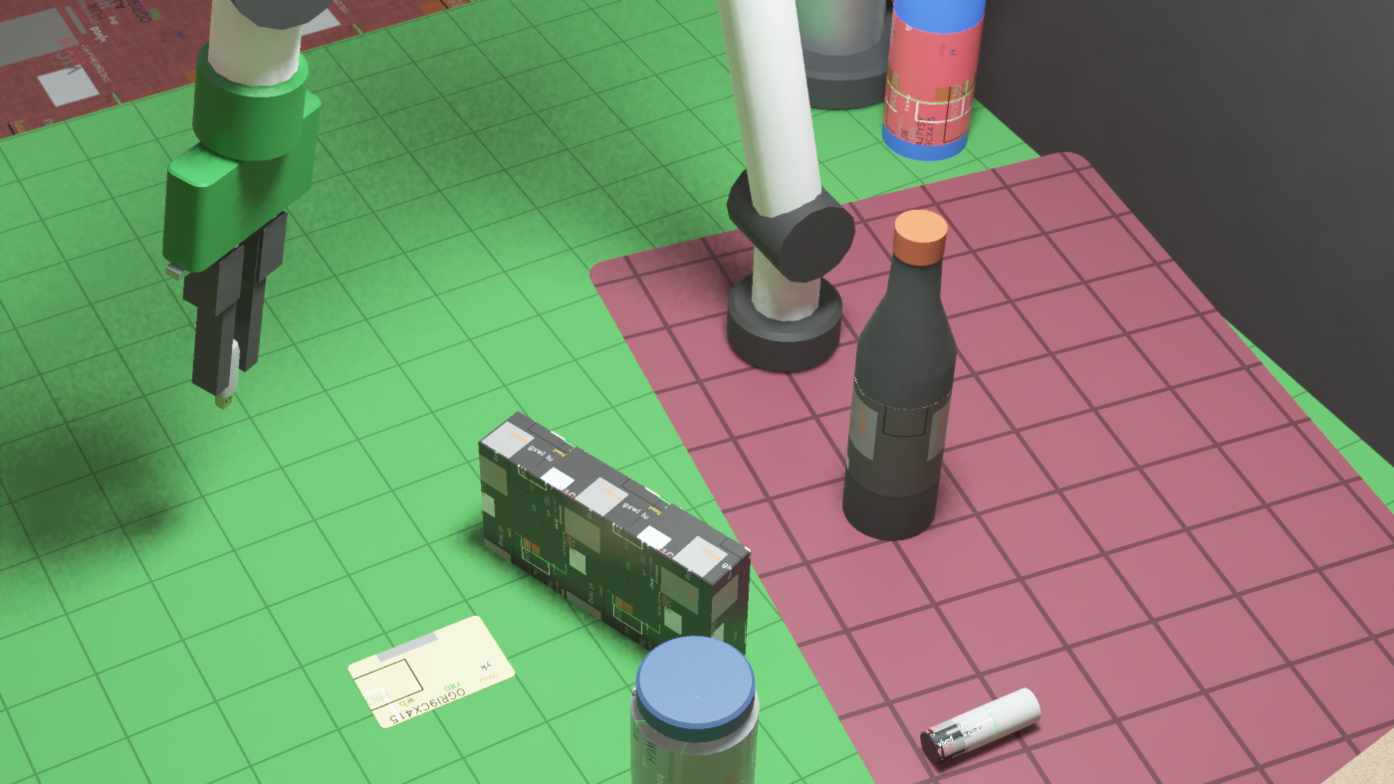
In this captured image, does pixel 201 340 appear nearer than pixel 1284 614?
Yes

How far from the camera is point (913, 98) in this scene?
1.657 meters

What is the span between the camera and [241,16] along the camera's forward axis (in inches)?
43.31

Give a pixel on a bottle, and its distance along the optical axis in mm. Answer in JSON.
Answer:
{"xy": [902, 391], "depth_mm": 1311}

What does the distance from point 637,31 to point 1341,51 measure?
562mm

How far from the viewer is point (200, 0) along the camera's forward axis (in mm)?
2959

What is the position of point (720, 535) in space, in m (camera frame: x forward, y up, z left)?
(1.272, -0.083, -0.013)

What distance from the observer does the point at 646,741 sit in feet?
3.694

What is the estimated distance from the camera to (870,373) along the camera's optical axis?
1.315 m

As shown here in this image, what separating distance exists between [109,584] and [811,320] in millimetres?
490

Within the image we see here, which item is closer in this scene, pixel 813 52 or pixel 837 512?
pixel 837 512

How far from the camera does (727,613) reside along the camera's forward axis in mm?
1279

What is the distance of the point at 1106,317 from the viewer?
61.50 inches

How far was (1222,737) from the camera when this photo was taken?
1.290 meters

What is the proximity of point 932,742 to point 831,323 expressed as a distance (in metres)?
0.348

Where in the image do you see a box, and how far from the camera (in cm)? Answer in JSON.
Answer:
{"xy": [608, 540], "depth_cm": 129.0}

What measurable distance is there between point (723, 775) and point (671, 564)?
163 millimetres

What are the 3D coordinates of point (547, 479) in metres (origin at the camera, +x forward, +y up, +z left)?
(1.303, -0.051, 0.088)

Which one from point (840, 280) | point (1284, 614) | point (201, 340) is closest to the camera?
point (201, 340)
